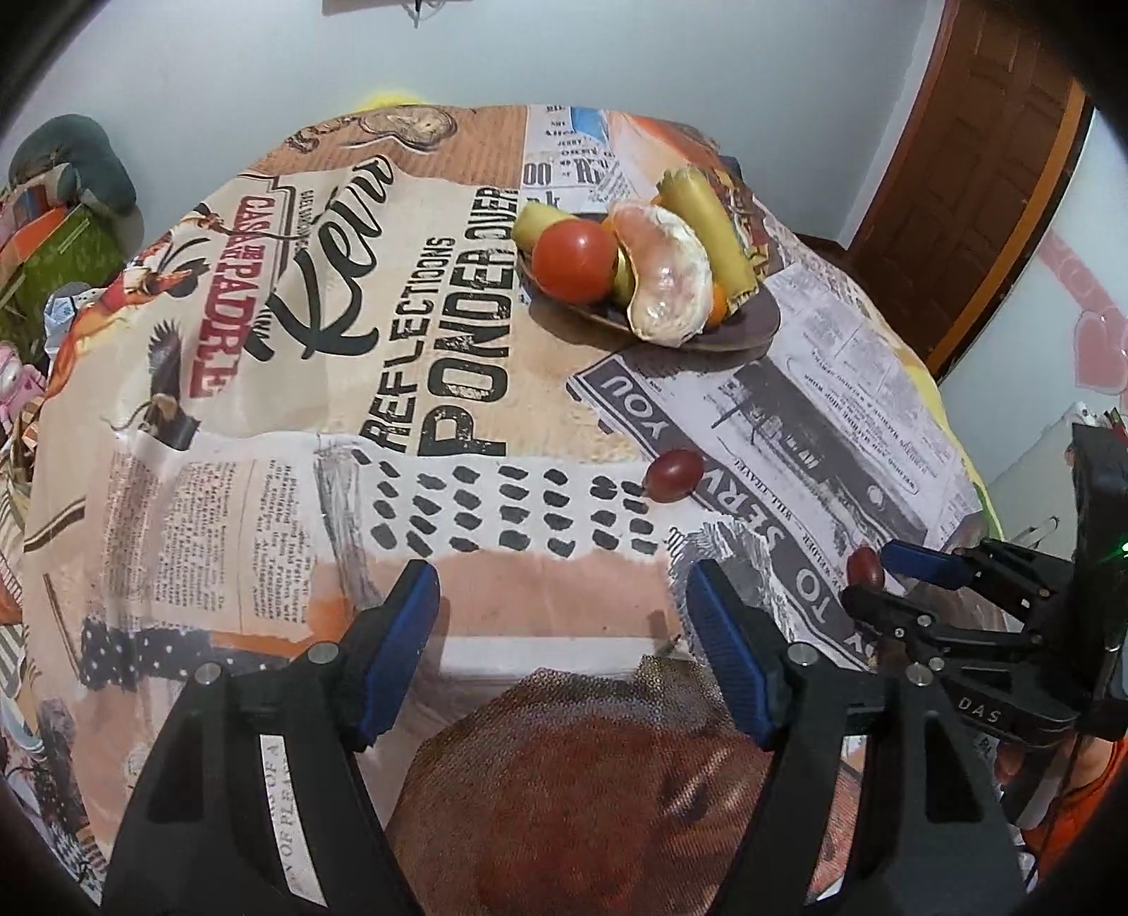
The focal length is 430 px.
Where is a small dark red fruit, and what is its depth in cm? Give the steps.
Pixel: (675, 472)
Edges: (673, 449), (673, 501)
Span in the image = 501 - 449 = 52 px
Real span ≈ 2.3 cm
Distance = focal length × real span / span in the image = 430 × 2.3 / 52 = 19.0 cm
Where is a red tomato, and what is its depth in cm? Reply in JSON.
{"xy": [573, 252], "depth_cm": 20.7}
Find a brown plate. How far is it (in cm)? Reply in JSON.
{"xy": [753, 325], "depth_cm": 27.6}
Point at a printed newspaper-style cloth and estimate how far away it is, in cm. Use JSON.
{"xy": [342, 297], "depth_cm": 24.5}
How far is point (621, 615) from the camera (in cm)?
15.3
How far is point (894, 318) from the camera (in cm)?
156.8
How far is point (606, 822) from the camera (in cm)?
9.8
